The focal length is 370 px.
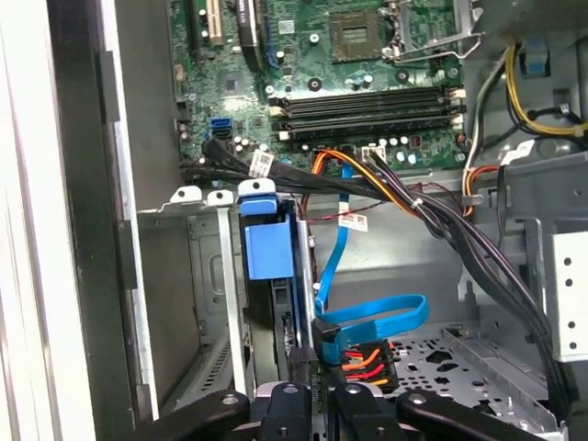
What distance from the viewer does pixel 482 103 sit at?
30.7cm

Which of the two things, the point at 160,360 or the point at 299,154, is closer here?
the point at 160,360

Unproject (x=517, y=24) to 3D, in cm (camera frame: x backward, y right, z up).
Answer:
(-26.2, 16.4, 14.7)

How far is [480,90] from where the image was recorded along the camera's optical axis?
31.9 centimetres

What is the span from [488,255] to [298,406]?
0.622ft

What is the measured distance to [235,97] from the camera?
12.35 inches

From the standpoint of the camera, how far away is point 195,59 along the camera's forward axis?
0.312 metres

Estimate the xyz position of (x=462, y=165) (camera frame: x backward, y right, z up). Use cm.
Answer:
(-31.6, 14.8, 5.2)

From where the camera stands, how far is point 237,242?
7.27 inches

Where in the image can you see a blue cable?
(390, 324)

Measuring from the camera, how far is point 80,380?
1.129 feet

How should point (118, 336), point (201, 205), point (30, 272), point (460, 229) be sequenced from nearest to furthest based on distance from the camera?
point (118, 336) < point (201, 205) < point (460, 229) < point (30, 272)

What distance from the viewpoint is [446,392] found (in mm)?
232

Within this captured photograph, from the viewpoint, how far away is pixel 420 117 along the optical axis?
1.008ft

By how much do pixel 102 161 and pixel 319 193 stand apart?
0.479 feet

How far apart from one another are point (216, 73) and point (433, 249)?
0.249 meters

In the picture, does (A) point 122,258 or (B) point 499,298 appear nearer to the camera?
(A) point 122,258

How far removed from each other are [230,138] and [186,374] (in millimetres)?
191

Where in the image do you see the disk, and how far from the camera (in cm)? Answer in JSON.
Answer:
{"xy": [268, 277], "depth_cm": 17.6}
